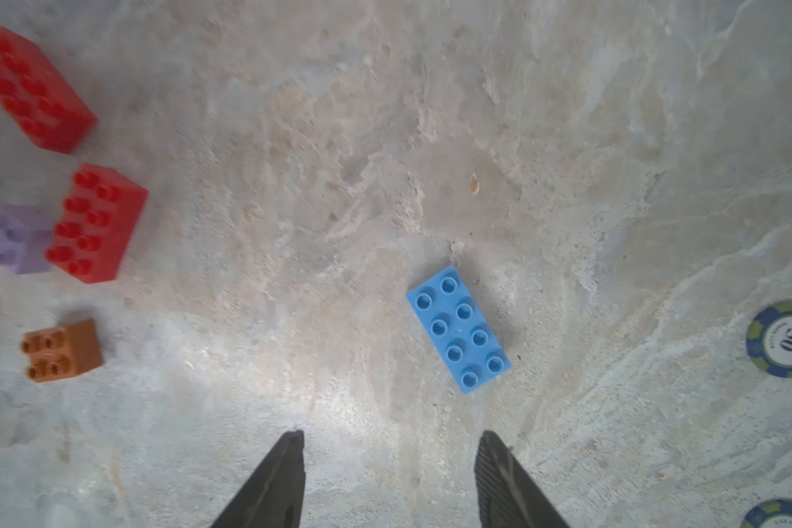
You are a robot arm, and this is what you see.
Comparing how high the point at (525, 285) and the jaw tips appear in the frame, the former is higher.
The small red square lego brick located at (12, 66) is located 29.5 cm from the end effector's fingertips.
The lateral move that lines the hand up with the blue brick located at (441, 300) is 3.0 cm right.
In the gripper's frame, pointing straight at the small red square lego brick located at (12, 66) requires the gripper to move up.
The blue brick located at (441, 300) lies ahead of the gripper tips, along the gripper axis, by 9.5 cm.
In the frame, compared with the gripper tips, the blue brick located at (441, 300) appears higher.
